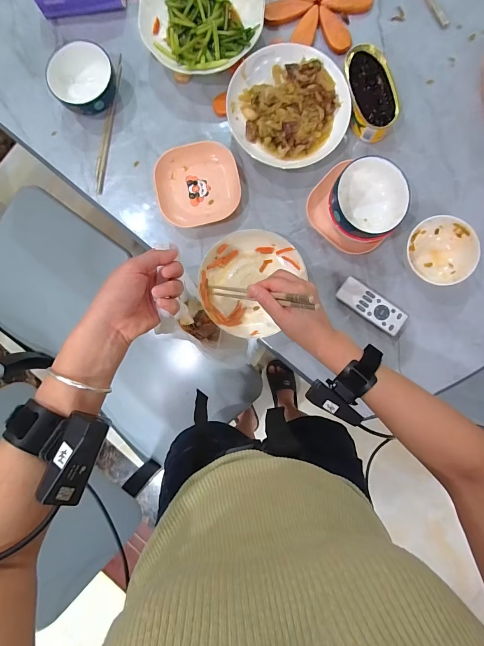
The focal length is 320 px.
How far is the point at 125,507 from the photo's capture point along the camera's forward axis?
0.67 meters

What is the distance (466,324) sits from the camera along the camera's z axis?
1.815 ft

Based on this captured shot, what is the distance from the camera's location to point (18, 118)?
1.923 ft

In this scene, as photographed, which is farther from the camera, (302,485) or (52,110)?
(52,110)

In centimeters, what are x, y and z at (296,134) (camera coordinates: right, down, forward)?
(9.0, -31.3, 53.6)

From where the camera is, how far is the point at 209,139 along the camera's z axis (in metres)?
0.57

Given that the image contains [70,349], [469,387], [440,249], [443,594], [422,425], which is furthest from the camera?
[469,387]

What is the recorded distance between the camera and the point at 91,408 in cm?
29.8

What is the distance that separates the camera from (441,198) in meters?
0.56

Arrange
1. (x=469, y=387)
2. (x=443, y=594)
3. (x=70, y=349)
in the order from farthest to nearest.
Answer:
1. (x=469, y=387)
2. (x=70, y=349)
3. (x=443, y=594)

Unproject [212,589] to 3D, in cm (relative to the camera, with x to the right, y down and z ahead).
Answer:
(-1.8, 16.7, 20.2)

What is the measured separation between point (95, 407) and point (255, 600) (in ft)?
0.66

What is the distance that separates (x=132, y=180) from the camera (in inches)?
22.62

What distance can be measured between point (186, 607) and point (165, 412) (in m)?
0.70

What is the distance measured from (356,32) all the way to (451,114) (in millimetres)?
230

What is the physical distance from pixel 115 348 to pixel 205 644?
223mm

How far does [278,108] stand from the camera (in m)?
0.55

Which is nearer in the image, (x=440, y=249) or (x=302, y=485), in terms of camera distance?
(x=302, y=485)

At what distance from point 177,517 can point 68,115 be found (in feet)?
2.23

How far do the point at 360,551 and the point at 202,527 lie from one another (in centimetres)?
16.2

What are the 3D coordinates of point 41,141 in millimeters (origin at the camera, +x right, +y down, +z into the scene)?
(-360, -325, 579)

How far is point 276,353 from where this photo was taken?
55.9cm

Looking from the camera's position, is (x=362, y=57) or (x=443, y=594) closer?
(x=443, y=594)
